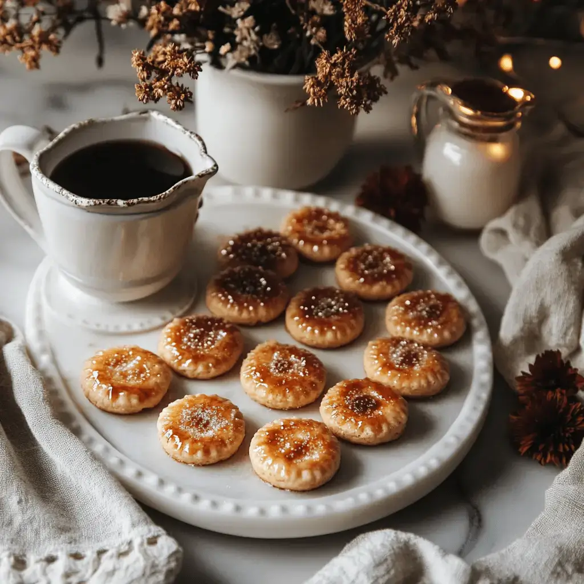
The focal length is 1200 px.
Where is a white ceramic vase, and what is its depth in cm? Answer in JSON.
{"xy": [268, 129], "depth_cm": 82.9}
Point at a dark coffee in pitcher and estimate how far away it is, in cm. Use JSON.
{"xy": [120, 170], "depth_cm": 73.8}
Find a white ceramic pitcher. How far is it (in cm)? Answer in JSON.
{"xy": [470, 147], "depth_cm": 82.3}
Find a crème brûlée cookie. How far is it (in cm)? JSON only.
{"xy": [295, 454], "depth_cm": 66.3}
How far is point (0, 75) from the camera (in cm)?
98.6
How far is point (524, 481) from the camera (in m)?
0.704
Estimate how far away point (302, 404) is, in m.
0.705
